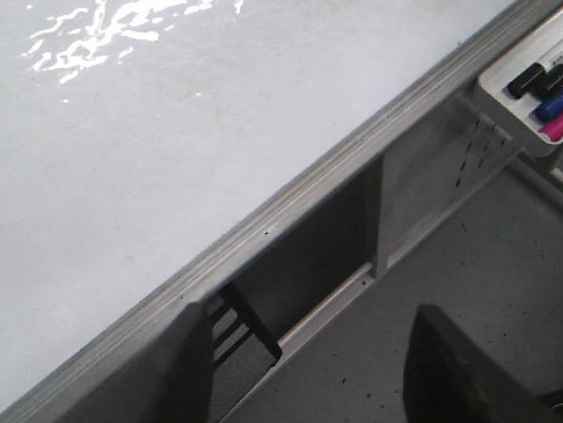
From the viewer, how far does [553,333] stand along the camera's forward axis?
102.3cm

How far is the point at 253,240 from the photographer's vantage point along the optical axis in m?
0.279

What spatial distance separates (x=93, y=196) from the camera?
24.4 centimetres

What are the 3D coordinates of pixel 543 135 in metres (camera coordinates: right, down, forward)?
(0.208, -0.060, 0.442)

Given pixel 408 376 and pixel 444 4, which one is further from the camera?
pixel 444 4

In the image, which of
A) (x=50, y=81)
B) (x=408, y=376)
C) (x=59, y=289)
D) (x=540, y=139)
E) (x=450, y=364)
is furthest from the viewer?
(x=540, y=139)

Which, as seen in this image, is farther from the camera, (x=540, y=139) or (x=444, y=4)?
(x=540, y=139)

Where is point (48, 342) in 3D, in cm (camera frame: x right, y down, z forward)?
(-9.8, 5.5, 25.2)

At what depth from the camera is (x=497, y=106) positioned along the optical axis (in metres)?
0.451

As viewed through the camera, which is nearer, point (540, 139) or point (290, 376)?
point (540, 139)

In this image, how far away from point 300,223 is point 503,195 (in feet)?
3.161

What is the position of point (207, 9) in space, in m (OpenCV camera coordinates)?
(-0.032, -0.087, 0.244)

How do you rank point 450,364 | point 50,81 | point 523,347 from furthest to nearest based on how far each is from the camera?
point 523,347 > point 50,81 > point 450,364

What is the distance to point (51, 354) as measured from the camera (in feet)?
0.833

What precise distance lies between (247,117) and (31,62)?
0.091 meters

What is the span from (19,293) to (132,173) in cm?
6.6

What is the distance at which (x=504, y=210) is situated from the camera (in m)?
1.131

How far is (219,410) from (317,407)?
18.98 inches

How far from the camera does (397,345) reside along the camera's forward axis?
1049 mm

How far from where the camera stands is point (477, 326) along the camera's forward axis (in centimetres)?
104.4

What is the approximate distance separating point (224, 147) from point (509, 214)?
987 millimetres

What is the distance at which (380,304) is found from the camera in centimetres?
108.5

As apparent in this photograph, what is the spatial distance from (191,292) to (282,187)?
0.217 feet
